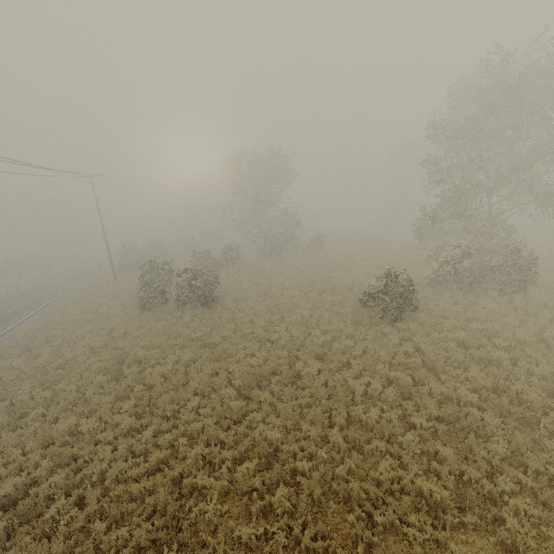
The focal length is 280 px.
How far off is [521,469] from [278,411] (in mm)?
6601

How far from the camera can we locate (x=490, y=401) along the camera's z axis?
346 inches

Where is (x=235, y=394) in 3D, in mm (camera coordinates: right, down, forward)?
(-1519, 4334, 10234)

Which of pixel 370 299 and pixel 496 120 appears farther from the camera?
pixel 496 120

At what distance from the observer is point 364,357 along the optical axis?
1181cm

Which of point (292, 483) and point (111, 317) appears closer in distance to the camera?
point (292, 483)

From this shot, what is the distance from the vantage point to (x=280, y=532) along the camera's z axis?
18.7 feet

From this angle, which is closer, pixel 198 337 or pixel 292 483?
pixel 292 483

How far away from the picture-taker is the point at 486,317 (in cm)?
1367

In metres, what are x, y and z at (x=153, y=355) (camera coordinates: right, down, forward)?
(-6.38, 4.05, 14.32)

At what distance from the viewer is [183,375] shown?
12.4 m

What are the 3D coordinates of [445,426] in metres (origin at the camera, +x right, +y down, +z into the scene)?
(5.05, 4.48, 8.30)

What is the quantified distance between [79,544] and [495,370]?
43.1ft

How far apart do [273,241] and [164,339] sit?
20.8 meters

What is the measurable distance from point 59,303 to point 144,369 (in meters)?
19.5

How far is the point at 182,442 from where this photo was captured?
9.05 metres

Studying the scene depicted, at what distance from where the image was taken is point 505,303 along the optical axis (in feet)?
49.9

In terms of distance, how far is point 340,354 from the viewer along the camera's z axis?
1173cm

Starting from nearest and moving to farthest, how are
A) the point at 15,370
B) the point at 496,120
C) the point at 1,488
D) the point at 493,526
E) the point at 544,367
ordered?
the point at 493,526
the point at 1,488
the point at 544,367
the point at 15,370
the point at 496,120

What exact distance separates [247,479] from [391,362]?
755 cm

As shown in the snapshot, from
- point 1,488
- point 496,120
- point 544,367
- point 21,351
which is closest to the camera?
point 1,488

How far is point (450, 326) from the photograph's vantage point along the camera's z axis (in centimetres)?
1303

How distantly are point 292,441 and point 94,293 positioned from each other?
28.1 metres
